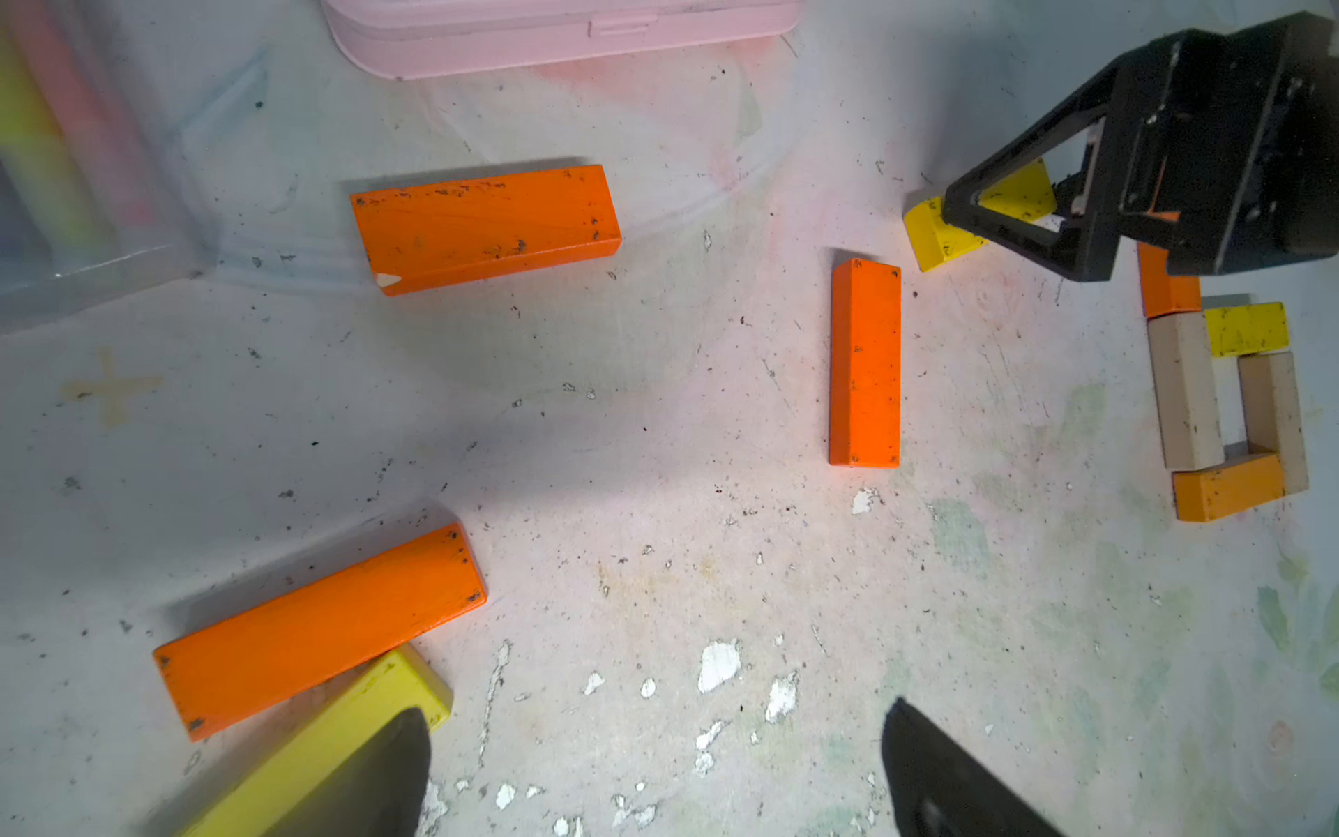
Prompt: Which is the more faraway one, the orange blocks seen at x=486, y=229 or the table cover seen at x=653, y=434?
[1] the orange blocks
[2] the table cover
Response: [2]

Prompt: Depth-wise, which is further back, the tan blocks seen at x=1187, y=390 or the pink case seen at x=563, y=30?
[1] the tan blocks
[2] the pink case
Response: [1]

